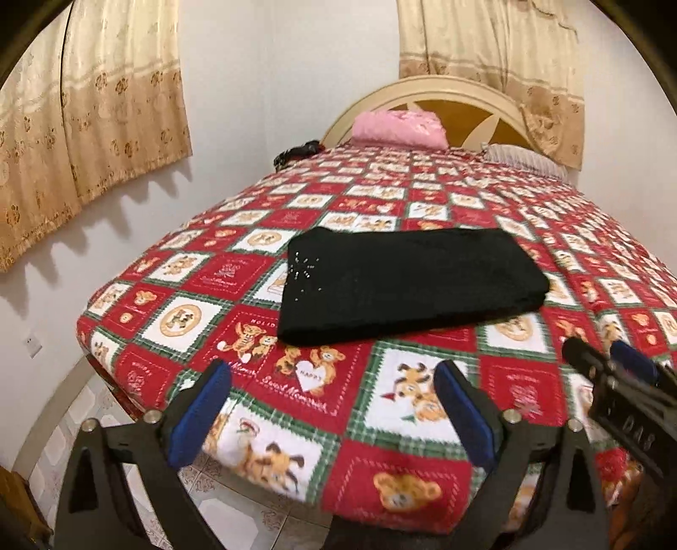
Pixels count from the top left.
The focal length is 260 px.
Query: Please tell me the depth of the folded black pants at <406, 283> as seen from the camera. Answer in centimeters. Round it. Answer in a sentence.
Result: Judging by eye, the folded black pants at <406, 283> are 24 cm from the camera.
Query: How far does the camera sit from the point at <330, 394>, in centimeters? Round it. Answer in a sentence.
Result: The camera is separated from the point at <330, 394> by 18 cm.
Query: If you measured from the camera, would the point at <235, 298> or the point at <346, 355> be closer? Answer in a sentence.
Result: In the depth comparison of the point at <235, 298> and the point at <346, 355>, the closer one is the point at <346, 355>.
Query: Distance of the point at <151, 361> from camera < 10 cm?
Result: No
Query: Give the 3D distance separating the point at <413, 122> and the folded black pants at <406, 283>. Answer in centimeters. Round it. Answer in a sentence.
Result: Measured in 3D, the distance from the point at <413, 122> to the folded black pants at <406, 283> is 142 cm.
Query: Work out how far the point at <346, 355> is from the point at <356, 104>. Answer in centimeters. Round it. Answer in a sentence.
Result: The vector from the point at <346, 355> to the point at <356, 104> has a length of 190 cm.
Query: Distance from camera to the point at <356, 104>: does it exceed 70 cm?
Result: Yes
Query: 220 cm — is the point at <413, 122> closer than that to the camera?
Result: Yes
